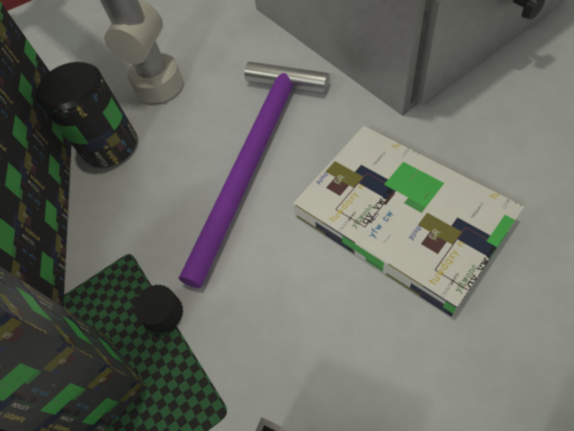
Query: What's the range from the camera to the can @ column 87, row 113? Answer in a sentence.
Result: It's roughly 0.505 meters from the lens.
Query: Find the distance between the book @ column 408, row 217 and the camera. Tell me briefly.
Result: 0.466 meters, roughly.
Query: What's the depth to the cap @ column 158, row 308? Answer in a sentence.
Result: The cap @ column 158, row 308 sits about 0.445 meters away.
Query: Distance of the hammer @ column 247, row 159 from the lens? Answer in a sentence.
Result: The camera is 0.530 meters from the hammer @ column 247, row 159.
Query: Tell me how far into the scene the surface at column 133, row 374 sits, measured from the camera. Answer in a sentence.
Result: That's 0.424 meters.
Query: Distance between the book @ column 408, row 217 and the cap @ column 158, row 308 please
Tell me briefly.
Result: Looks like 0.262 meters.
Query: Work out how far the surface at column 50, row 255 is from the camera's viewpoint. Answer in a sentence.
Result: The surface at column 50, row 255 sits about 0.487 meters away.
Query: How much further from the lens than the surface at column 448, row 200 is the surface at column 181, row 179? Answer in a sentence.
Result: It's 0.088 meters farther away.
